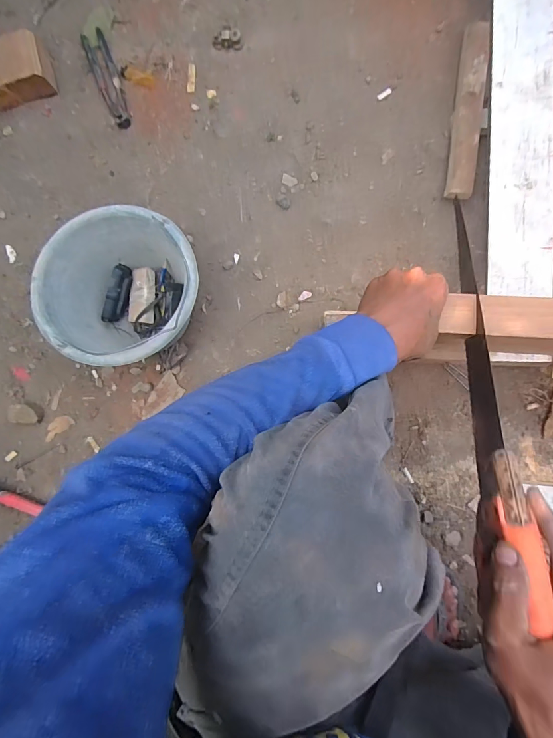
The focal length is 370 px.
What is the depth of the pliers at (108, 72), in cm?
76.3
